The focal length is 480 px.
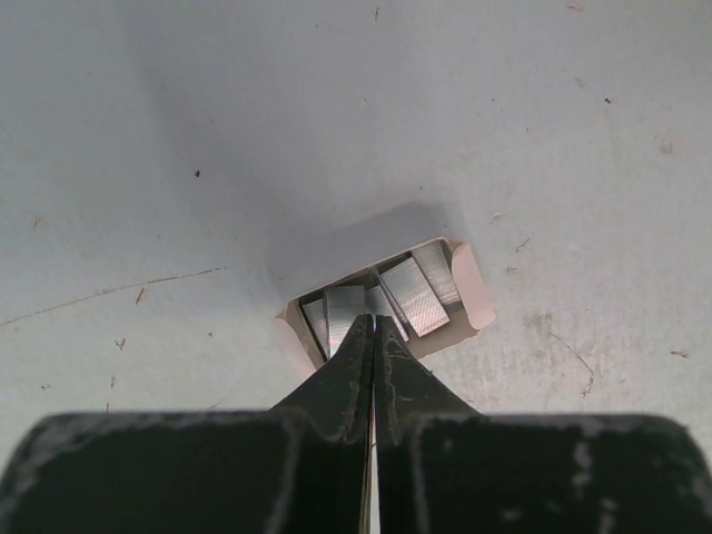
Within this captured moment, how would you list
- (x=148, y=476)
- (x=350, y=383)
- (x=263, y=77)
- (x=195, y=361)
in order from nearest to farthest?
(x=148, y=476) → (x=350, y=383) → (x=263, y=77) → (x=195, y=361)

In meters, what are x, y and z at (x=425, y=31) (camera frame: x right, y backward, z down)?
(0.021, -0.139, -0.069)

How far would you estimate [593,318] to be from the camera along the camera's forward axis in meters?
0.17

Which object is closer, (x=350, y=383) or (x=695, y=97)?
(x=350, y=383)

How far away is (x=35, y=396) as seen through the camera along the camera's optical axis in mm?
171

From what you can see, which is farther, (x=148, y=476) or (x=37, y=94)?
(x=37, y=94)

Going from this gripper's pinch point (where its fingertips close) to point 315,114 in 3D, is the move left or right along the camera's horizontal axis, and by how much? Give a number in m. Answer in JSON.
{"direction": "left", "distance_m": 0.018}

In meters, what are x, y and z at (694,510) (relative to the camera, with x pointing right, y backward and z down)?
(0.021, -0.028, 0.015)

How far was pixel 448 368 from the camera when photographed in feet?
0.56

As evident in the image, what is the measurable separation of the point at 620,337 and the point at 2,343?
0.21 m

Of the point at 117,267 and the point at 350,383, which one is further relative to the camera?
the point at 117,267

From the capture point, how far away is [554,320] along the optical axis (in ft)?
0.55

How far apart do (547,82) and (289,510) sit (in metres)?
0.15

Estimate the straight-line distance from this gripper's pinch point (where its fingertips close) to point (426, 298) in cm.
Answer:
2.0

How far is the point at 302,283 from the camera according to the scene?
16.1 centimetres

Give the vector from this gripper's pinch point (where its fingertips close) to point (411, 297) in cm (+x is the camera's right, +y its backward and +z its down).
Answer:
(1.2, -0.6, -0.8)

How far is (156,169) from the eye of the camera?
0.15m

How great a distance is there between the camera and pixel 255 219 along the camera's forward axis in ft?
0.51

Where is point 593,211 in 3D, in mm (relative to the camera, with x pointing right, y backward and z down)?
(79, -155, -18)

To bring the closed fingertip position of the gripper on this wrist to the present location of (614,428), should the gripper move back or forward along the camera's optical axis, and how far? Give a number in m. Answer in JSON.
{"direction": "back", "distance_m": 0.118}

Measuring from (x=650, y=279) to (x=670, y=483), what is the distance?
0.517ft

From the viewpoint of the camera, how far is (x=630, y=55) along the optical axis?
141 millimetres

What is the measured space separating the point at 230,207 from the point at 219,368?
0.06 meters

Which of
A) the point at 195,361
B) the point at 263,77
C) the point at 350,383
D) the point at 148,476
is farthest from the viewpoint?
the point at 195,361

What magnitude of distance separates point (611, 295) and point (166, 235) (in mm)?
152

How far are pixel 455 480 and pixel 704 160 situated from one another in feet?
0.56

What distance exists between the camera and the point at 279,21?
5.44 inches
